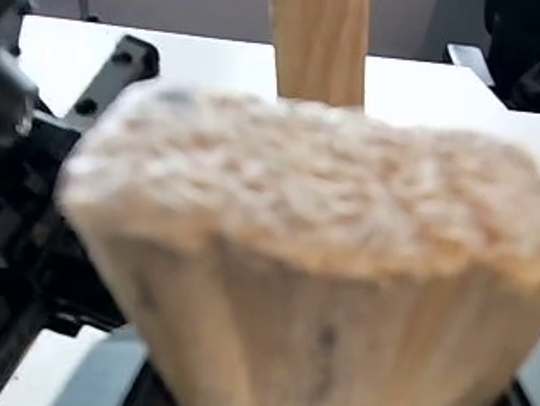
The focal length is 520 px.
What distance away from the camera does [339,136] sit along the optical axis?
2.56 inches

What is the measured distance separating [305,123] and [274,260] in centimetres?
2.1

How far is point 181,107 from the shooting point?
0.07 meters

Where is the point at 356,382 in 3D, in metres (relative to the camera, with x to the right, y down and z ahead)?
(0.011, 0.022, 0.060)

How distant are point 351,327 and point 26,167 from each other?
0.13 m

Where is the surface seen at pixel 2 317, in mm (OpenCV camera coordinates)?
(-81, 35, 161)

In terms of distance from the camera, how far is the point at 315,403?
63mm

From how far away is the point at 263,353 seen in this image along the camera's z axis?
0.195 ft

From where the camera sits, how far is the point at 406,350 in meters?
0.06

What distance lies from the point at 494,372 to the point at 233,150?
0.132 feet

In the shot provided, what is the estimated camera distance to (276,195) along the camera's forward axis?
2.28 inches

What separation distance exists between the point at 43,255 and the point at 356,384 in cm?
12.5

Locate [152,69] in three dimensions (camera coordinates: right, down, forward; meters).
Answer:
(-0.042, -0.046, 0.206)

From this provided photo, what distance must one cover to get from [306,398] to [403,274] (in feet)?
0.07

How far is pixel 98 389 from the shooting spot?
6.5 cm

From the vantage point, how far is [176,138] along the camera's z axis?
2.47 inches

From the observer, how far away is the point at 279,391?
0.206 ft

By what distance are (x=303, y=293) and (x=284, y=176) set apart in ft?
0.04
